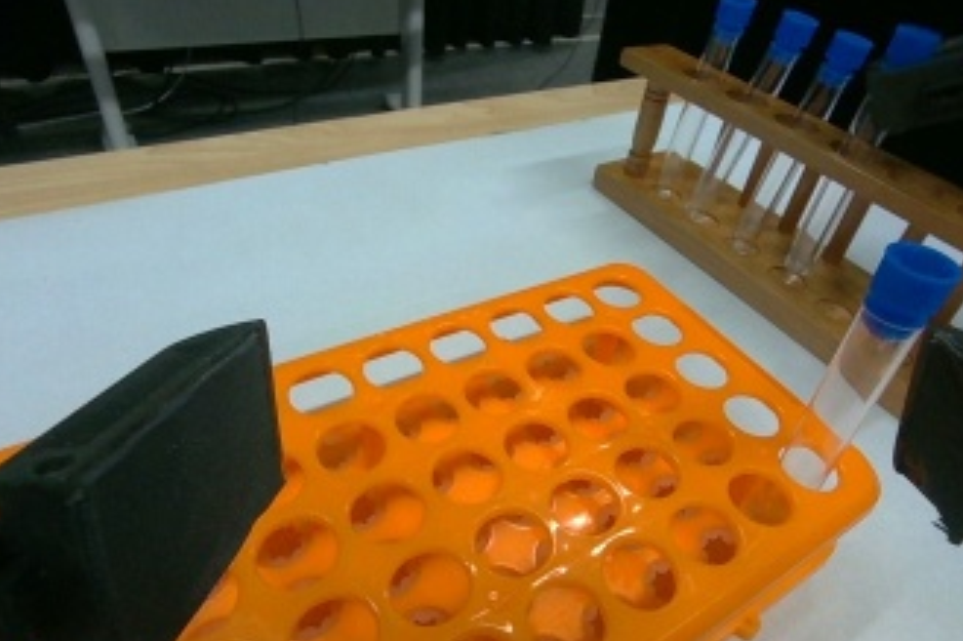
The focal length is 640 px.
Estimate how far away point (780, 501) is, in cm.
17.8
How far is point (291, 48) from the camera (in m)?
1.994
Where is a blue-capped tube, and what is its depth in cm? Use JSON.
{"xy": [797, 27], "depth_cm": 28.0}
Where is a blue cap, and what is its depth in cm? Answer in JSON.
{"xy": [917, 276], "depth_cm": 13.9}
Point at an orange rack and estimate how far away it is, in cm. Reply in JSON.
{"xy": [542, 516], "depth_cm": 16.1}
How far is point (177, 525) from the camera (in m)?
0.067
